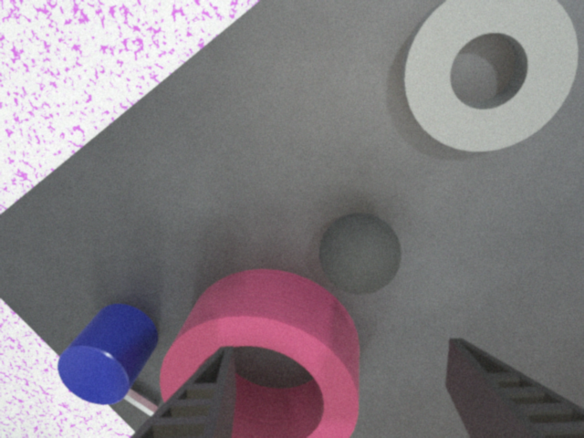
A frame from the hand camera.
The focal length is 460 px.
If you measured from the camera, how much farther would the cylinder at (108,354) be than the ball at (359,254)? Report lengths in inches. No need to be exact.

2 inches.

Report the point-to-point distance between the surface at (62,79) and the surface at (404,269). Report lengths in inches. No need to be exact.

9 inches.

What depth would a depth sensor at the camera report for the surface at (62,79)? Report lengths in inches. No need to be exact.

10 inches.

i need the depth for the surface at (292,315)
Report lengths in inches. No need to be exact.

9 inches.

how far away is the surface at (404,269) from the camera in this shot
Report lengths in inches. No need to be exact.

10 inches.

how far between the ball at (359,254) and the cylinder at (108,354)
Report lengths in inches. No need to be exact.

6 inches.

